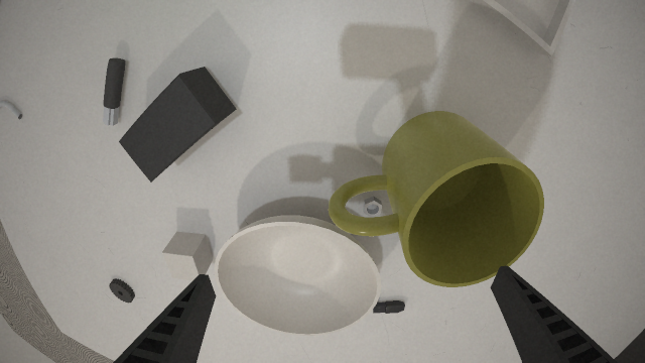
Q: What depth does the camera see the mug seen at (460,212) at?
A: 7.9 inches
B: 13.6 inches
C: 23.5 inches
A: A: 7.9 inches
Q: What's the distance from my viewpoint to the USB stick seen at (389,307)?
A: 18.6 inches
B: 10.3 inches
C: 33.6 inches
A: B: 10.3 inches
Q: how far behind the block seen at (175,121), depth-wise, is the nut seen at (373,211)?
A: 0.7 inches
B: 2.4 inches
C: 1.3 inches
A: B: 2.4 inches
